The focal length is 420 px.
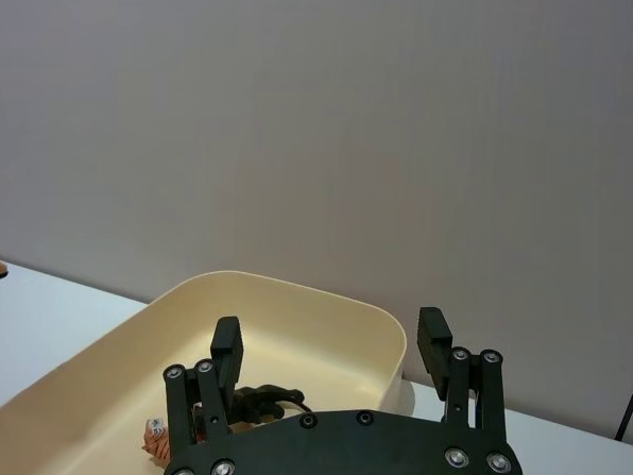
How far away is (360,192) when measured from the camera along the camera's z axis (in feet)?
1.10

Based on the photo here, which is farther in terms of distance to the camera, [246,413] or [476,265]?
[246,413]

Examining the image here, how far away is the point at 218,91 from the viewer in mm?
352

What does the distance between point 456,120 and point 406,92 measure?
39 mm

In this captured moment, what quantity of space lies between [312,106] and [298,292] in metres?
0.18

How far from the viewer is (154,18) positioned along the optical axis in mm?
347

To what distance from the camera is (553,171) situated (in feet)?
0.87

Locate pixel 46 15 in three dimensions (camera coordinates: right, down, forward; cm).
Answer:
(-25.9, -21.3, 39.9)

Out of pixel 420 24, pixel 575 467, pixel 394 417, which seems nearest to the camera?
pixel 394 417

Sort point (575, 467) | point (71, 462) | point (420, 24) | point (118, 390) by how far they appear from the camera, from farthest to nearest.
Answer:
point (118, 390), point (71, 462), point (575, 467), point (420, 24)

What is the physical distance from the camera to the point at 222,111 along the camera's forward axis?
0.36m

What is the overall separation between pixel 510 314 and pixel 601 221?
0.323 ft

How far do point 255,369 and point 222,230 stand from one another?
0.478 ft

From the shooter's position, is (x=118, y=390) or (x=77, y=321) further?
(x=77, y=321)

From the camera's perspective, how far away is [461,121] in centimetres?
27.7

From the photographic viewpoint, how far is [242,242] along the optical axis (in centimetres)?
42.6

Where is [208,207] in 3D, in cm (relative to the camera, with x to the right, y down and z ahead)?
(-10.9, -3.0, 42.3)

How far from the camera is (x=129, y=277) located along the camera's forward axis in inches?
21.65

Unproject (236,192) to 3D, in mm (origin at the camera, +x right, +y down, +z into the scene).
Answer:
(-76, -42, 397)

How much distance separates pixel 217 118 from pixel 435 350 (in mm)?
288

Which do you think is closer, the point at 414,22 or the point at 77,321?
the point at 414,22

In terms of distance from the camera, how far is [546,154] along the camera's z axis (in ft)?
0.86

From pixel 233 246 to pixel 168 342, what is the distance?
0.12 m
